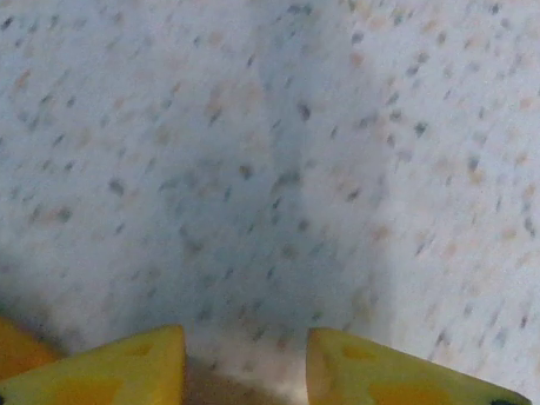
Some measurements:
depth of the surface at <452, 366>
A: 5 centimeters
B: 10 centimeters
Answer: B
What depth does the camera see the surface at <127, 74> at?
A: 21 centimeters
B: 10 centimeters
Answer: B
Say the depth of the surface at <304, 148>.
A: 10 centimeters
B: 5 centimeters
Answer: A
How far away from the viewer does the surface at <110, 58> sit?
A: 10 centimeters
B: 6 centimeters
Answer: A
Need depth of the surface at <107, 180> from the camera.
A: 10 centimeters
B: 6 centimeters
Answer: A
